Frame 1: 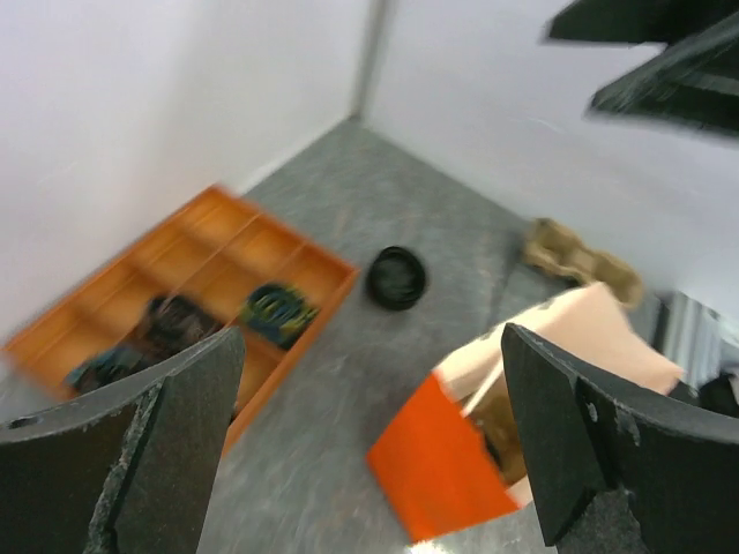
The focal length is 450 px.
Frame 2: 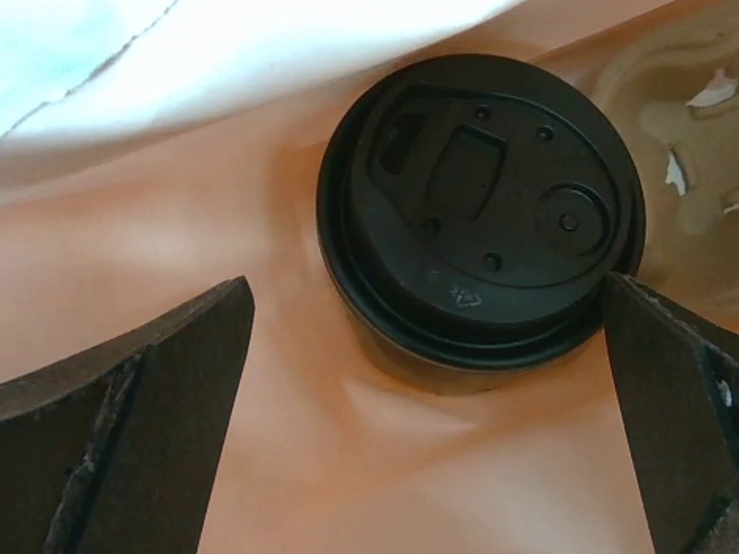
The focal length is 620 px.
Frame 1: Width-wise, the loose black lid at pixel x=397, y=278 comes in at 86 mm.
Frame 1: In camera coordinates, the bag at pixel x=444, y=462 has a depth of 377 mm.
